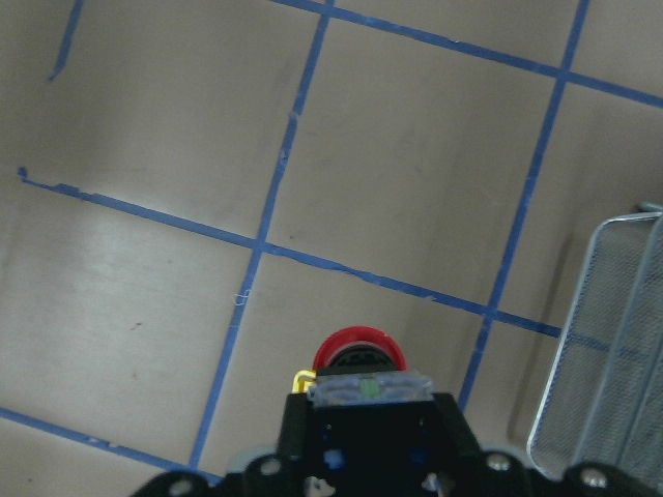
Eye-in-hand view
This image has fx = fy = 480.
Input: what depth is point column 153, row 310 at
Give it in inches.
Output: I'd estimate 19.0 in.
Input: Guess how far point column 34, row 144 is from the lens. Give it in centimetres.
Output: Its depth is about 47.8 cm.
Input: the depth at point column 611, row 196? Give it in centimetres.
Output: Its depth is about 46.0 cm.
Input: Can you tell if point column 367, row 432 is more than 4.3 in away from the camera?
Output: yep
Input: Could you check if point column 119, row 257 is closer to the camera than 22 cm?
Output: nope
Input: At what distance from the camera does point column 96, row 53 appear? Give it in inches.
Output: Approximately 18.6 in.
